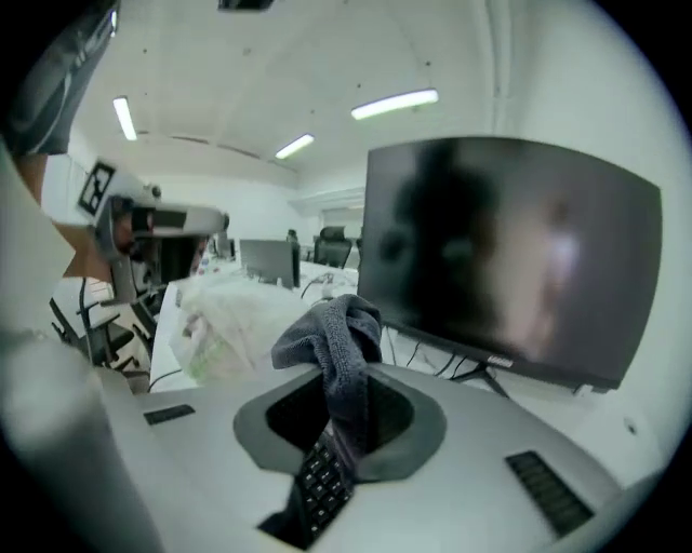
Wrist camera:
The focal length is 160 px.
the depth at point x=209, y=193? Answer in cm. 282.2 centimeters
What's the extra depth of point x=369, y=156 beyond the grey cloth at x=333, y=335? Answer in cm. 20.6 centimeters
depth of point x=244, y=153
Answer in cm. 318.2 centimeters
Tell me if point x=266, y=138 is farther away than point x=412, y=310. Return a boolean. true
